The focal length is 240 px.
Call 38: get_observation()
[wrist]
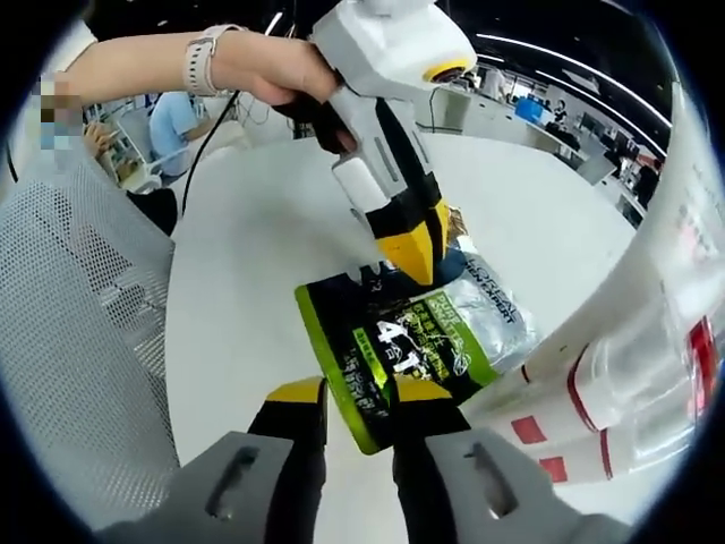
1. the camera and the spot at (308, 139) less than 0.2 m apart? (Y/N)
N
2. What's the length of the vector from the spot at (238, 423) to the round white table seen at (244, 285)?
0.098 m
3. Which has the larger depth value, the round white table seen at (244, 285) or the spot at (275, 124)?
the spot at (275, 124)
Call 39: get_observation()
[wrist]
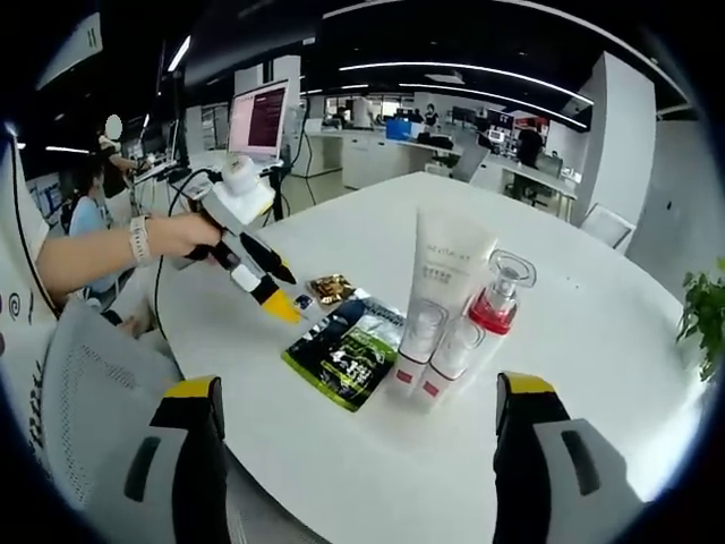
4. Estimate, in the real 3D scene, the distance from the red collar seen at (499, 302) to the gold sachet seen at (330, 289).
0.263 m
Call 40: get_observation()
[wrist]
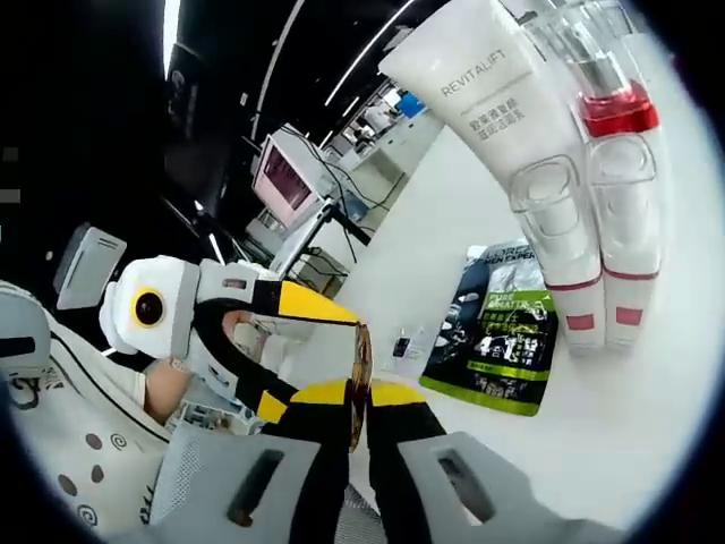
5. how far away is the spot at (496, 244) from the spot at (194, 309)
0.293 m
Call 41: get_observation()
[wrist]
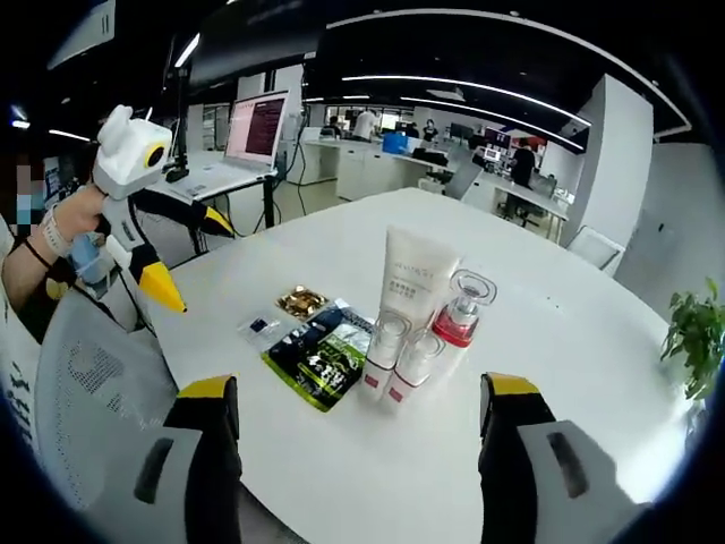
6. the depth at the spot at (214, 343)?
0.280 m
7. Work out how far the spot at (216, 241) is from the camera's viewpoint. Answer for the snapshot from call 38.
0.191 m
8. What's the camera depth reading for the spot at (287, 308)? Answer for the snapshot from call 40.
0.133 m
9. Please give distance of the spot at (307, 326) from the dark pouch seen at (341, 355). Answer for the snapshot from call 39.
0.066 m
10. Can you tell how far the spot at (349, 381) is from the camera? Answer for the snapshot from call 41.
0.264 m
